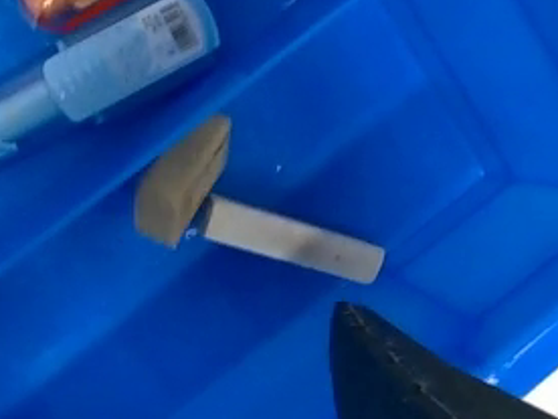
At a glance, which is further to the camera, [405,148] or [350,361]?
[405,148]

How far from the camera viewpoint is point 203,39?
0.710 feet

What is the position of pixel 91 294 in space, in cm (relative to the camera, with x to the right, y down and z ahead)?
(-5.6, 2.5, 23.1)

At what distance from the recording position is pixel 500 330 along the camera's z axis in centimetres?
19.1

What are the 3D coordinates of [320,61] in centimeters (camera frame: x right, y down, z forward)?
(1.2, -4.4, 24.5)

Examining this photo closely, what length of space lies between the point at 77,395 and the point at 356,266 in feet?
0.300

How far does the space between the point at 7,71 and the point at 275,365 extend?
117mm

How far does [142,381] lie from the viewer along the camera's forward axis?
0.239 m

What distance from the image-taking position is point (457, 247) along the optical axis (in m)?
0.239

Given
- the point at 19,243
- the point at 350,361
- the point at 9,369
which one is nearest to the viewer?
the point at 350,361

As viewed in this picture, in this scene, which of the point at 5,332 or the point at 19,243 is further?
the point at 5,332

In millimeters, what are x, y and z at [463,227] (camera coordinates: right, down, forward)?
(55, 6, 249)

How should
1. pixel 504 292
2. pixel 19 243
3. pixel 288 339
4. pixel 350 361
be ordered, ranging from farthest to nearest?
pixel 288 339 > pixel 504 292 > pixel 19 243 > pixel 350 361

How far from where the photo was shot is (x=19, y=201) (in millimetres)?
219

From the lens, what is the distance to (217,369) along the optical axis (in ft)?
0.808

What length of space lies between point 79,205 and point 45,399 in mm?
85

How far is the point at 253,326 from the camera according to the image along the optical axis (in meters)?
0.248

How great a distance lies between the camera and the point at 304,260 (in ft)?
0.748

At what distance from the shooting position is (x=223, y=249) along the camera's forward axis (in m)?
0.242

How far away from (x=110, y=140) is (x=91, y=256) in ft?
0.113

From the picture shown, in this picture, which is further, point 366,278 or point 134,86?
point 366,278

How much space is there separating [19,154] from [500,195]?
144 mm

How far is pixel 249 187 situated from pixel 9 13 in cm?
8.6
